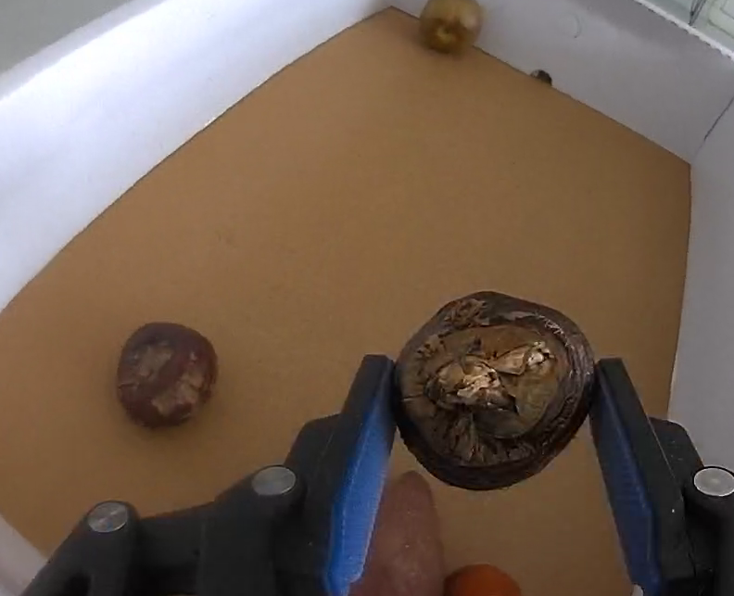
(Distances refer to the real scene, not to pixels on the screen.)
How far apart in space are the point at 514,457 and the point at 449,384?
0.71 inches

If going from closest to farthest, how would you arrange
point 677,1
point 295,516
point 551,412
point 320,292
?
point 295,516 < point 551,412 < point 320,292 < point 677,1

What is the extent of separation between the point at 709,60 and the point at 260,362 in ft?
1.19

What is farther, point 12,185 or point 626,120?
point 626,120

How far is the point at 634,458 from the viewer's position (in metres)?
0.08

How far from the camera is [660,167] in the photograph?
0.38 meters

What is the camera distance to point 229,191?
0.920 feet

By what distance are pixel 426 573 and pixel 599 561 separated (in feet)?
0.29

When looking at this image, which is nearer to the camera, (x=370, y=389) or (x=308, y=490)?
(x=308, y=490)

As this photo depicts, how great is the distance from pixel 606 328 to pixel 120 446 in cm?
23.6

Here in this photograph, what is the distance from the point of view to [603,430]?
97mm

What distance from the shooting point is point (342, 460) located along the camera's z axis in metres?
0.09

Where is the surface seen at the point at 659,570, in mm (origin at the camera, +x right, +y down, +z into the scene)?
(36, 37, 62)

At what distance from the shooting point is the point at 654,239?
330 mm

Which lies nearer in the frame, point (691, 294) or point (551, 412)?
point (551, 412)

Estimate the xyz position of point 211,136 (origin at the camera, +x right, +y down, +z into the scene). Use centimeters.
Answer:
(-8.8, -8.5, 29.9)

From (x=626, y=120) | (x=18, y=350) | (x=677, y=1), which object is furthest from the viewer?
(x=677, y=1)

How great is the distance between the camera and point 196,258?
25.4 centimetres

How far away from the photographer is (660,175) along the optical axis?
37.2cm

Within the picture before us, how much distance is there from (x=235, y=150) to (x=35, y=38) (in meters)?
1.28

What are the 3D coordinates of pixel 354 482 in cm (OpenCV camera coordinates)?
(-0.3, 2.8, 8.3)

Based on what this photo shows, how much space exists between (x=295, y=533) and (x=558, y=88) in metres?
0.41

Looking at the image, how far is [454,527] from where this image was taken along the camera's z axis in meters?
0.21
